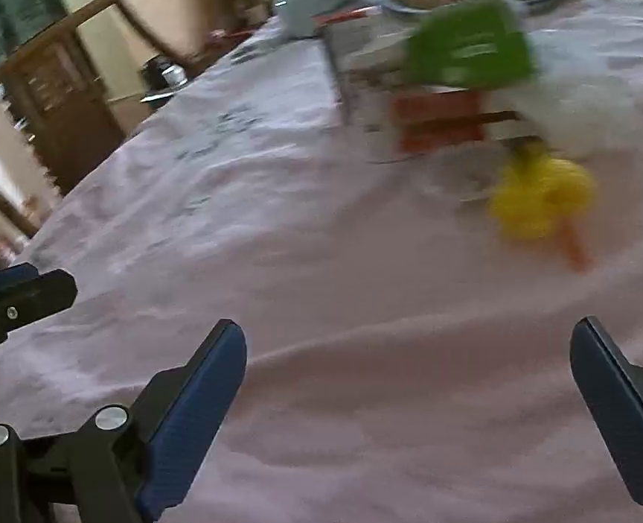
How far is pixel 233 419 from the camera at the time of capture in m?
0.226

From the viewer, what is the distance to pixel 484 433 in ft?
0.577

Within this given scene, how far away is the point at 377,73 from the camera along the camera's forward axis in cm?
29.1

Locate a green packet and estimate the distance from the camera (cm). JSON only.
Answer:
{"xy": [472, 45], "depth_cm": 25.6}

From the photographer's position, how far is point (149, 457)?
74 millimetres

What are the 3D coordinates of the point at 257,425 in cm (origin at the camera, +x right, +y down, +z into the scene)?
(-3.4, 8.2, 21.9)

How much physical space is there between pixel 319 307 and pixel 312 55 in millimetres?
395

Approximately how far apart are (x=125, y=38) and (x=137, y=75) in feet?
0.667

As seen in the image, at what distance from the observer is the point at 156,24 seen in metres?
1.896

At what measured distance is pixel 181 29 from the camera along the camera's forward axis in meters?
2.019

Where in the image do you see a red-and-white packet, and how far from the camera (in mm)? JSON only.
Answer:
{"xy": [438, 123], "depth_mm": 282}

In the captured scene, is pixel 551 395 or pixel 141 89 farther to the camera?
pixel 141 89

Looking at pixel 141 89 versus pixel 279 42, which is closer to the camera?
pixel 279 42

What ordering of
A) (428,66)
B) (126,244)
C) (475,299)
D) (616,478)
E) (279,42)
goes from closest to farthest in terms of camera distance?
(616,478) < (475,299) < (428,66) < (126,244) < (279,42)

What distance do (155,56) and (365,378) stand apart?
6.810ft

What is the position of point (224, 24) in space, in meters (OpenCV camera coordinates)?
(-0.581, -1.258, 2.235)

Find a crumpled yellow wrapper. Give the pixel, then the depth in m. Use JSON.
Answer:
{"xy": [542, 190], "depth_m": 0.217}

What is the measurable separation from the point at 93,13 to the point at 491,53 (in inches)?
38.86

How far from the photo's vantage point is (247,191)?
0.367 m

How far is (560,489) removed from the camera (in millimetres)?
146
